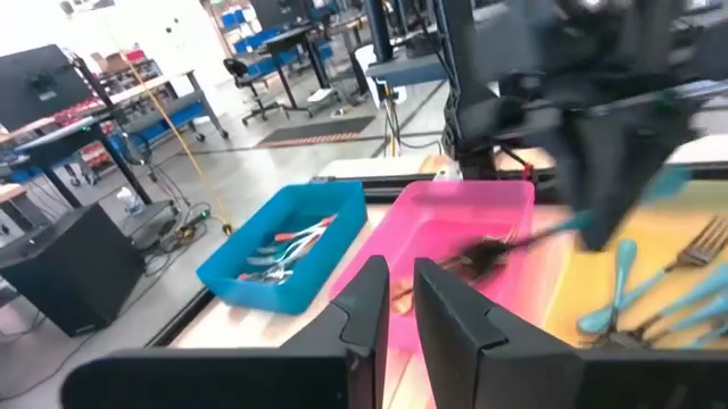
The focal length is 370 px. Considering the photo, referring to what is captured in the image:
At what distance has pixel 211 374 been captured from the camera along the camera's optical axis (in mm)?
35

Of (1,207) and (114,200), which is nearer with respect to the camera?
(1,207)

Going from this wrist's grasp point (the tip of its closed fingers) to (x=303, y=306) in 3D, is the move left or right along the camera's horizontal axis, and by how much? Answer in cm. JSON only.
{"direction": "left", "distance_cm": 9.8}

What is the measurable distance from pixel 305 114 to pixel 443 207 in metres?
4.50

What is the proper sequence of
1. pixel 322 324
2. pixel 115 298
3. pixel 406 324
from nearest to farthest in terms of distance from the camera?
1. pixel 322 324
2. pixel 406 324
3. pixel 115 298

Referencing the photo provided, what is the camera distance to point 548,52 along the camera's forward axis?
16.9 cm

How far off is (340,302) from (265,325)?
47.5cm

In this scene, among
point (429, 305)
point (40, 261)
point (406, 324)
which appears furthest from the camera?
point (40, 261)

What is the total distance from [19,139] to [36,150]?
0.856ft

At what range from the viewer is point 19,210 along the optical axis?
231.9cm

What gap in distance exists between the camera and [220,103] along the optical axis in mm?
5665

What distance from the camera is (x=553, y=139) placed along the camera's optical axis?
214 millimetres

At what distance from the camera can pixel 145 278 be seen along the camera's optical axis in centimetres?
252.0

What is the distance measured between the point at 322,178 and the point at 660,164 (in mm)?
683

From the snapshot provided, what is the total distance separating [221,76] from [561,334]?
633.9cm

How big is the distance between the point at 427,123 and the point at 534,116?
314.1 cm

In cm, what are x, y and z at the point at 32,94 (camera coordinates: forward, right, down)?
(248.6, -228.5, -77.3)

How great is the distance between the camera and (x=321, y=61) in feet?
15.88

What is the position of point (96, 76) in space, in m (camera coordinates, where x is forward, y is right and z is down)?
(2.708, -2.018, -0.979)

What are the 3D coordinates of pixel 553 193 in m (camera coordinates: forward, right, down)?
(0.521, 0.264, -0.020)

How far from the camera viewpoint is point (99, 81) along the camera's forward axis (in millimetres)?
2717

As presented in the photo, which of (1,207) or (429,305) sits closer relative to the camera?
(429,305)

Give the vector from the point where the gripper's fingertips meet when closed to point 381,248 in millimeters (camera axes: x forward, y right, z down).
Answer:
(394, 9, 36)

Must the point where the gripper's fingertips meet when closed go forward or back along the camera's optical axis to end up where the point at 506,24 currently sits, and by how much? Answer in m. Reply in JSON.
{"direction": "forward", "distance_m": 0.070}

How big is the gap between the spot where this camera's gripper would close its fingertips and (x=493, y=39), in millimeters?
145

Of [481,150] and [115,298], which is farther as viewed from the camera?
[115,298]

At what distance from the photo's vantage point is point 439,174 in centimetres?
64.0
